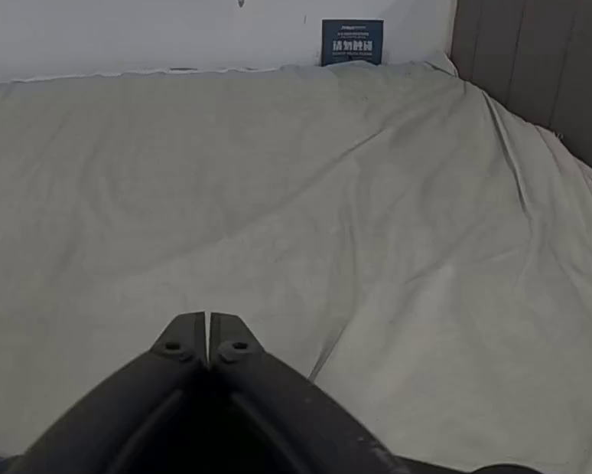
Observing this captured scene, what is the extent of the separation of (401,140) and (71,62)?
0.931m

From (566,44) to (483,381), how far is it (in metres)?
0.585

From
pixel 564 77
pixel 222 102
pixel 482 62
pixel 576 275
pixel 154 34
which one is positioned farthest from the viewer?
pixel 154 34

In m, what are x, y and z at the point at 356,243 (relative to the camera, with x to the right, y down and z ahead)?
(0.072, 0.009, 0.522)

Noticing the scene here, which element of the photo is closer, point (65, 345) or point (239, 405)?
point (239, 405)

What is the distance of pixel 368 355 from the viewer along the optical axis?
408 mm

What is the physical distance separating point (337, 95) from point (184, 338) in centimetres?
87.0

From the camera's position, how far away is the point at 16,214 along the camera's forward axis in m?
0.511

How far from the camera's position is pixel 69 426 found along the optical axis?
2.56 inches

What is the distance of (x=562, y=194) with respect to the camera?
57.8 centimetres

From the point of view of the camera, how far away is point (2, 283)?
0.420 metres

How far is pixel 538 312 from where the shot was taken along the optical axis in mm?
445

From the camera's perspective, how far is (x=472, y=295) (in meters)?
0.466

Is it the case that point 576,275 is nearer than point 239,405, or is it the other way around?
point 239,405

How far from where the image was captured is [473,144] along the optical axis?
0.706 meters

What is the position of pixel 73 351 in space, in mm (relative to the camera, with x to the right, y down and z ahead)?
(-206, 121, 378)

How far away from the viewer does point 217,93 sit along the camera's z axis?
892mm

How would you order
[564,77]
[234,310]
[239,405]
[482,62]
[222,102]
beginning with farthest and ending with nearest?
[482,62] → [222,102] → [564,77] → [234,310] → [239,405]

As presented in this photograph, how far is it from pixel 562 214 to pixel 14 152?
87.7cm

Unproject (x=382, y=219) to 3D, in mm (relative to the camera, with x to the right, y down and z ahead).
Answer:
(112, -20, 558)

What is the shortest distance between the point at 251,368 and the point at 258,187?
52.5 centimetres

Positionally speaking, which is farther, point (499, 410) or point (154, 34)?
point (154, 34)

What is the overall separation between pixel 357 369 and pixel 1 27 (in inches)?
49.12
